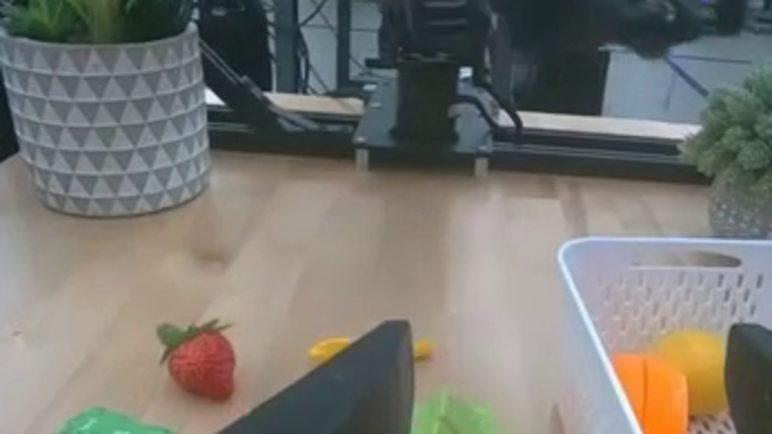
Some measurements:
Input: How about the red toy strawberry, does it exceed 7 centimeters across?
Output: no
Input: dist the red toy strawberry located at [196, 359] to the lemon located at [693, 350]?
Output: 24.5 centimeters
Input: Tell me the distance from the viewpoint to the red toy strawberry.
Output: 35.3 centimeters
